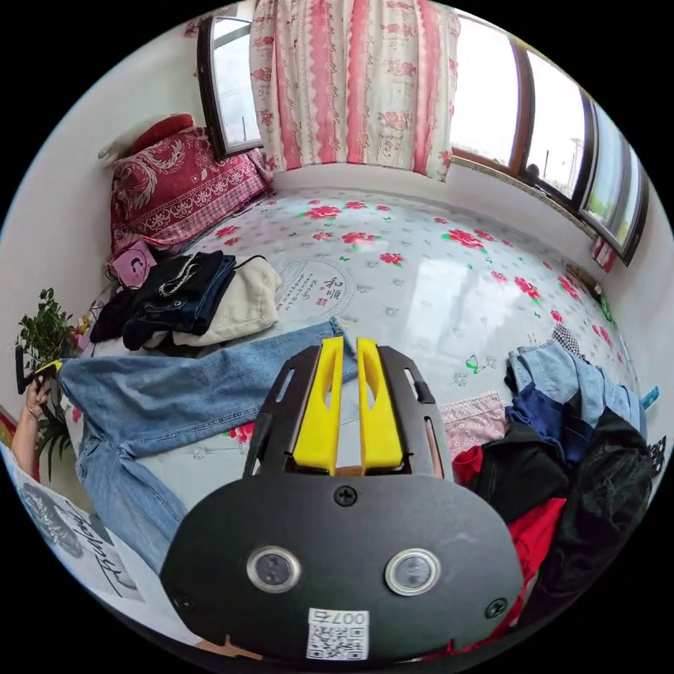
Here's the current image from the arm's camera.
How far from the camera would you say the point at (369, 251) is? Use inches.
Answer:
Maybe 28 inches.
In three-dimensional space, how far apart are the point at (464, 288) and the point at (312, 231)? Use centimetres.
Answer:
Roughly 70 centimetres.
